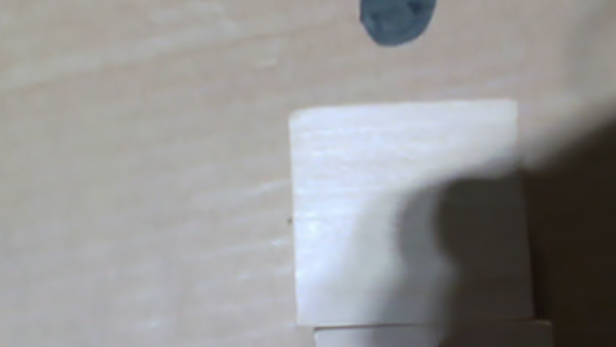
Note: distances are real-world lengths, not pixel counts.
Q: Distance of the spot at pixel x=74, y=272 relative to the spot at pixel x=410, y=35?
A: 4.5 inches.
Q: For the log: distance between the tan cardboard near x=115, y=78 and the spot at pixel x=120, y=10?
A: 0.8 inches.
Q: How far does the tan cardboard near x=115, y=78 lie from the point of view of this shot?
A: 9.4 inches.
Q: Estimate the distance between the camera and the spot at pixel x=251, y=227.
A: 9.1 inches.
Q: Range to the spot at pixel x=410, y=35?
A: 9.3 inches.
